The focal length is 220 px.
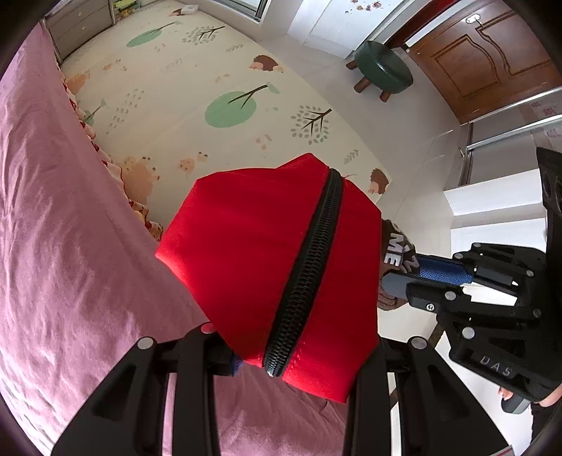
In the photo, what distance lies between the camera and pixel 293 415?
19.5 cm

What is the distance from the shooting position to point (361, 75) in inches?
37.45

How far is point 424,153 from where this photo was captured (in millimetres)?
1054

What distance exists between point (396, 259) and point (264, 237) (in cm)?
8.7

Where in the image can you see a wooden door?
(492,59)

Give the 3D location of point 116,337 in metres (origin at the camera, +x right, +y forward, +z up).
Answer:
(-0.148, 0.134, -0.093)

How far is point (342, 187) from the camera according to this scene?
101 mm

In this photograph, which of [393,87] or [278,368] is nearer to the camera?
[278,368]

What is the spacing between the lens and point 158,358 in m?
0.06

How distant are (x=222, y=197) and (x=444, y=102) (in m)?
2.34

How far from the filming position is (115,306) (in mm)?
142

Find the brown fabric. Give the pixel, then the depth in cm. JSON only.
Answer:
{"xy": [397, 253], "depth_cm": 11.8}

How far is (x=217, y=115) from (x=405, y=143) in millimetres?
986

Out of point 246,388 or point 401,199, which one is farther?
point 401,199

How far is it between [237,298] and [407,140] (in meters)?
1.32

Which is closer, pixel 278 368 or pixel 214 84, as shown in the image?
pixel 278 368

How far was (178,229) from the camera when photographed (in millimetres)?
88

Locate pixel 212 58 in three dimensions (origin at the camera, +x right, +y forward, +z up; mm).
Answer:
(-305, 677, 777)

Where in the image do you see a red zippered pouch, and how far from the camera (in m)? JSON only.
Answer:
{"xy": [266, 259], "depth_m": 0.076}

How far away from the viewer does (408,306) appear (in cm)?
94.0
